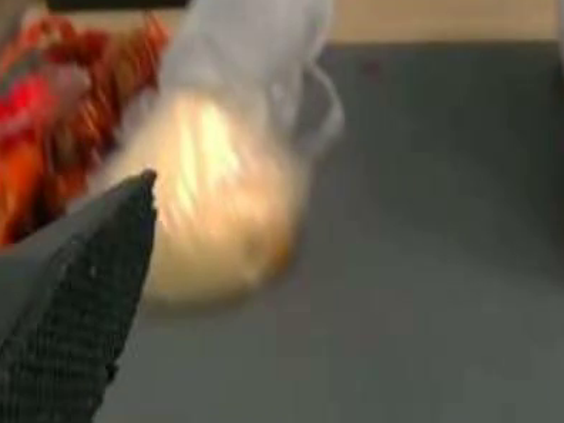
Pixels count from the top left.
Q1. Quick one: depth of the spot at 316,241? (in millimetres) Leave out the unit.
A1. 304

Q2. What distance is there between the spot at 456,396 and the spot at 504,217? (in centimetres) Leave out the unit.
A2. 10.7

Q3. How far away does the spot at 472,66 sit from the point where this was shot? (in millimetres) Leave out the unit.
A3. 490

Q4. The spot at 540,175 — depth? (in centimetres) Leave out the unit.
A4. 32.8

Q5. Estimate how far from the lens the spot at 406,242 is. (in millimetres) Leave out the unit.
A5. 292

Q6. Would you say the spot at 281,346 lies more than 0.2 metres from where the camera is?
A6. Yes

